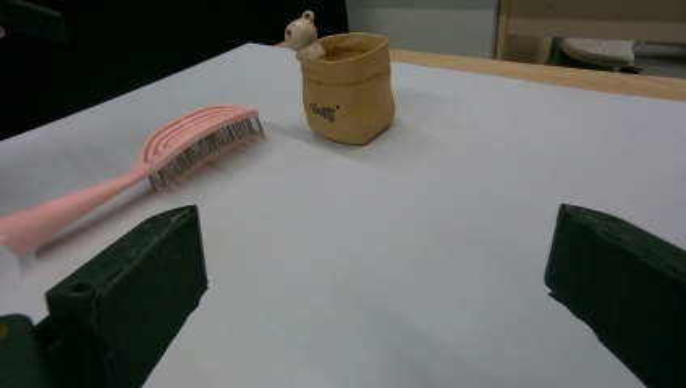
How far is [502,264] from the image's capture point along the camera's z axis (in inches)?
7.48

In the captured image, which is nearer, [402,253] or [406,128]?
[402,253]

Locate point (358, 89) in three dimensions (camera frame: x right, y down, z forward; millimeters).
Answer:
(13, -83, 280)

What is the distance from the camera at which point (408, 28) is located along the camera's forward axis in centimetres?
157.9

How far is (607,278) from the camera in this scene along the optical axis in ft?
0.204

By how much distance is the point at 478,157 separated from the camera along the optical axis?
10.60 inches

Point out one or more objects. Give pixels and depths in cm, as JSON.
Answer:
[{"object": "tan pouch", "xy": [348, 89], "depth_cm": 27.9}]

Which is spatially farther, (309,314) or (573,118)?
(573,118)

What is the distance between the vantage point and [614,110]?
0.950 feet

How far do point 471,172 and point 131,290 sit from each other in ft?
0.772

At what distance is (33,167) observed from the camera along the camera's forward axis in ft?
1.292

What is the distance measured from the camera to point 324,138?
33.2 centimetres

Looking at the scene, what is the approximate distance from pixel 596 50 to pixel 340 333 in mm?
1942

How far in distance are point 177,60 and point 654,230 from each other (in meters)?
1.455

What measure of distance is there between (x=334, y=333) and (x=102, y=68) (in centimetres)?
131.2

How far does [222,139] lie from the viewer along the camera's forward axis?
1.081ft

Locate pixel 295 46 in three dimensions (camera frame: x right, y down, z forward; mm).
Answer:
(-38, -120, 285)
